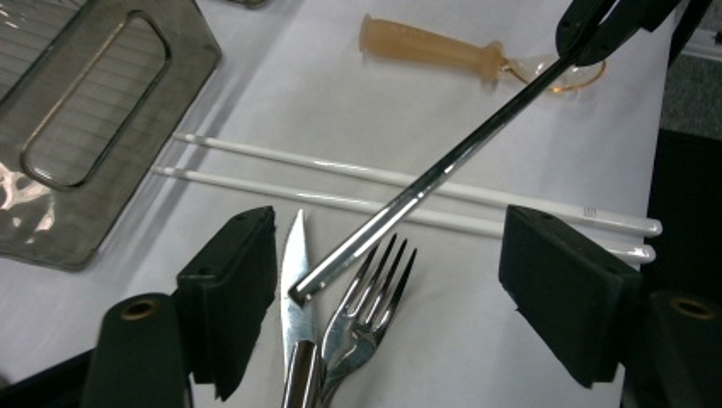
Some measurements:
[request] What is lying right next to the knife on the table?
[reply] a metal fork
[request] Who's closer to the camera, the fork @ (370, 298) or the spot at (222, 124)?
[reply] The fork @ (370, 298).
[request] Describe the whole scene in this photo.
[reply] Several utensils lie on a white surface, including a knife, a fork, two long white sticks and a utensil with a tan handle and a clear end. A see-through grey container is at the upper left. Black gripper jaws show at the bottom left and right, and a shiny metal rod reaches in from a black part at the upper right.
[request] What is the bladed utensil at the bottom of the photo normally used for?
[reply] cutting food
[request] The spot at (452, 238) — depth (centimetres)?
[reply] 17.6 cm.
